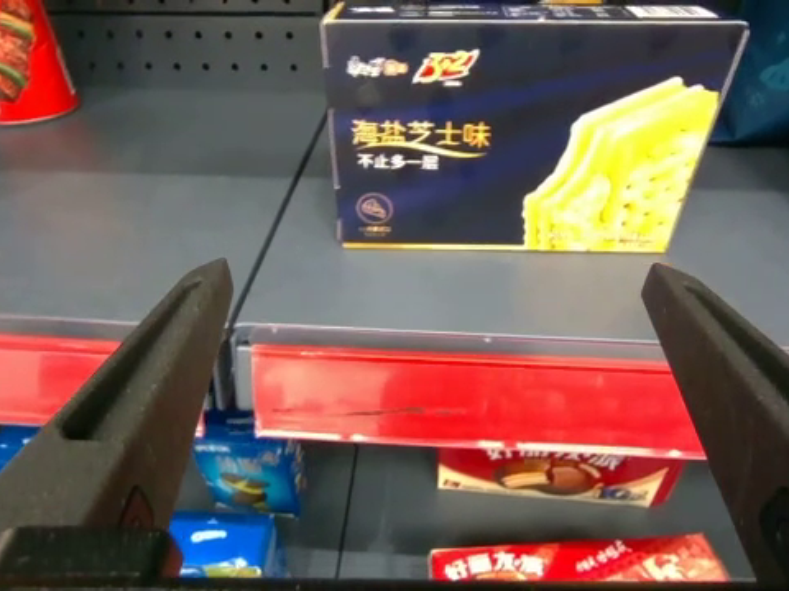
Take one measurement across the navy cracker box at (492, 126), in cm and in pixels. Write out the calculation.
Real span ≈ 16.4 cm
Edges: (331, 124), (711, 129)
Span in pixels = √((711 − 331)² + (129 − 124)²) = 380 px
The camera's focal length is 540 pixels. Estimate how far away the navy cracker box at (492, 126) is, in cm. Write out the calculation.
Distance = focal length × real span ÷ span in pixels = 540 × 16.4 ÷ 380 = 23.3 cm
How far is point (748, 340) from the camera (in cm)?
9.5
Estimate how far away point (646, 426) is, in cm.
22.2
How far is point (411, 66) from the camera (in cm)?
21.9
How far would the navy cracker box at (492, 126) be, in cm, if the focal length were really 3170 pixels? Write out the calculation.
Distance = focal length × real span ÷ span in pixels = 3170 × 16.4 ÷ 380 = 136.8 cm
